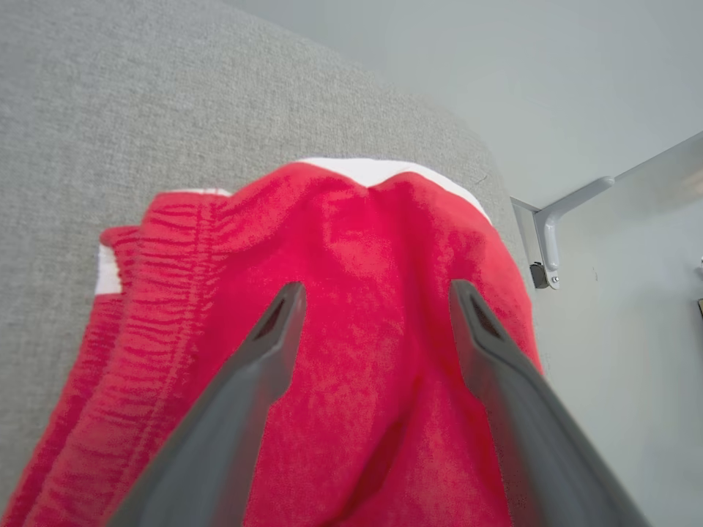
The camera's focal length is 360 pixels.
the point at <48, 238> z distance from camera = 13.1 centimeters
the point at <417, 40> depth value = 50.6 centimeters
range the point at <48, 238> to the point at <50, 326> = 3.3 centimeters
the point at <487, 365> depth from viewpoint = 7.8 centimeters
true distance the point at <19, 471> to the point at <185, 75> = 18.1 centimeters
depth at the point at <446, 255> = 15.7 centimeters
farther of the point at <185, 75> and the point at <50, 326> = the point at <185, 75>
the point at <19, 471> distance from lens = 10.7 centimeters
